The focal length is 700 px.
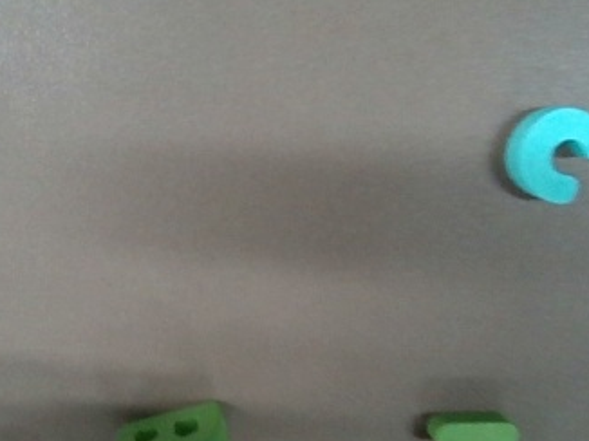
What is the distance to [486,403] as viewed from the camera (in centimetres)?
21.4

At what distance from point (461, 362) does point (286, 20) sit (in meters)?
0.109

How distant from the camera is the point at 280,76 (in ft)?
0.624

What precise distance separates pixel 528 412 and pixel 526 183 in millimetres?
70

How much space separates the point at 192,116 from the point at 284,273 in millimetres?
51

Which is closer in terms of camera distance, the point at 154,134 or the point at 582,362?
the point at 154,134

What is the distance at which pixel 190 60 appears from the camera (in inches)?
7.32

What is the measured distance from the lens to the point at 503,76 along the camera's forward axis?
0.199 metres

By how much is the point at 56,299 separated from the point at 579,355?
153 mm

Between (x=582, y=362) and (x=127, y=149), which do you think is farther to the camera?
(x=582, y=362)

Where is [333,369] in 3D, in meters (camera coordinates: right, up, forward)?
(0.011, -0.044, 0.205)

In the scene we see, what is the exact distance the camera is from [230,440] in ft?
0.672

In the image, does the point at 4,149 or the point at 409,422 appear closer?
the point at 4,149

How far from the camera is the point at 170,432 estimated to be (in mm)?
191

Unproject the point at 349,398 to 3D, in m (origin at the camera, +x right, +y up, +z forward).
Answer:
(0.016, -0.052, 0.208)

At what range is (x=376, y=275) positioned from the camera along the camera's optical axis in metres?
0.203

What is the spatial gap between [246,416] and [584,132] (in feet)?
0.397

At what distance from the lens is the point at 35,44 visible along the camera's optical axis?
17.9 cm

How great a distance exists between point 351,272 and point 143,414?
0.073 meters

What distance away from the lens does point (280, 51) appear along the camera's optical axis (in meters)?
0.189

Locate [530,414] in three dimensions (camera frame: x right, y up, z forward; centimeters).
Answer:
(7.0, -5.8, 21.6)
